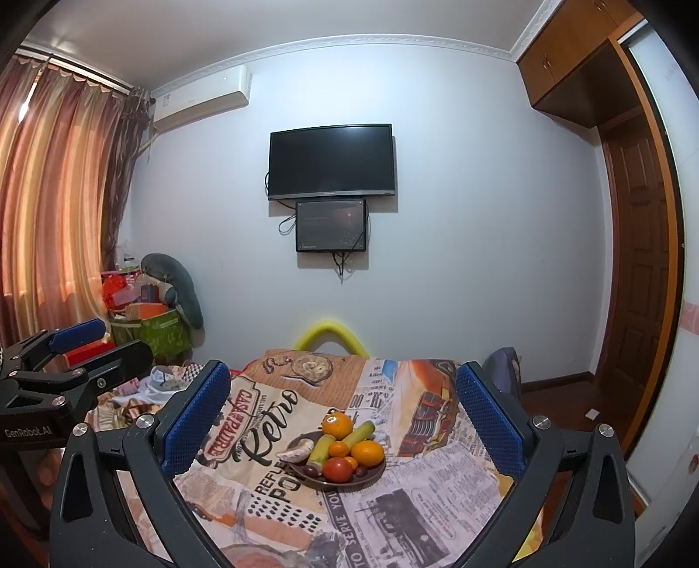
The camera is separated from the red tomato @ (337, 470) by 38.6 centimeters.
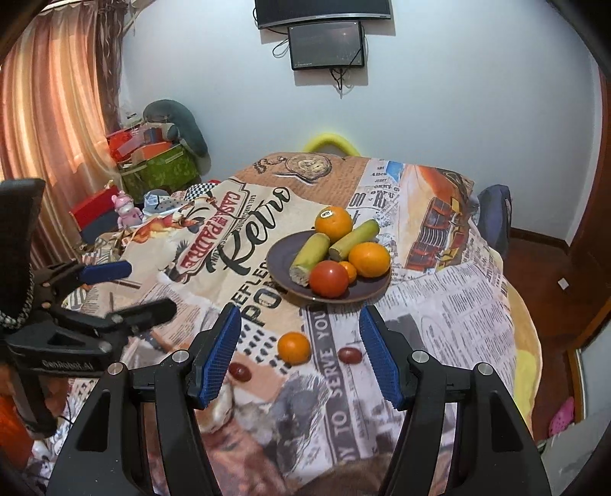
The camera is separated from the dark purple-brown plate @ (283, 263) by 37.4 centimeters.
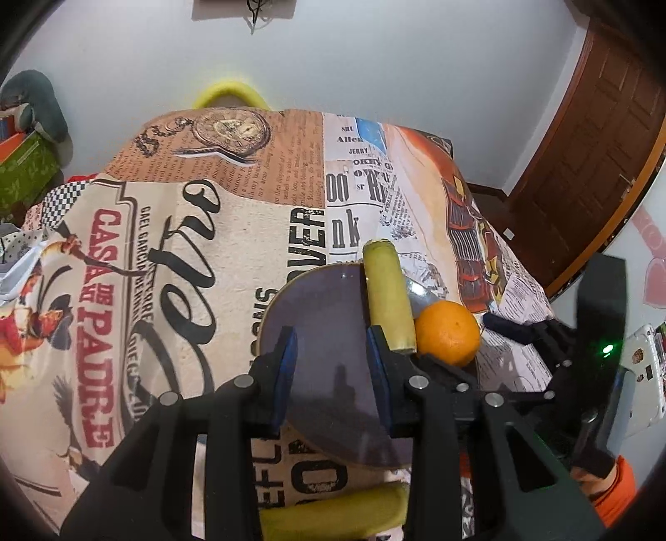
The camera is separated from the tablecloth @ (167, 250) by 20.4 centimeters.
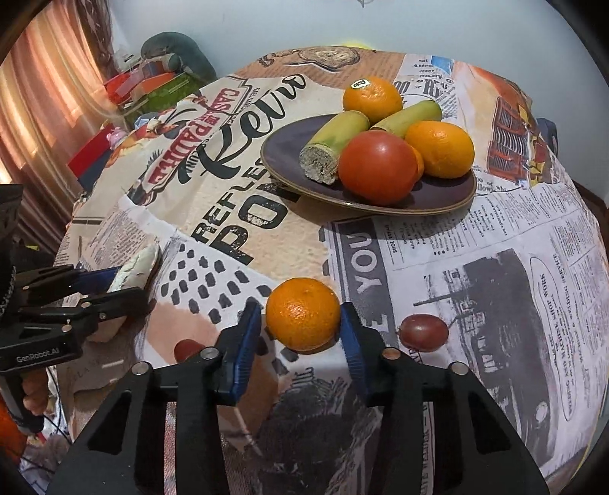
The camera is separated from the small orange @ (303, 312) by 10.4 centimeters.
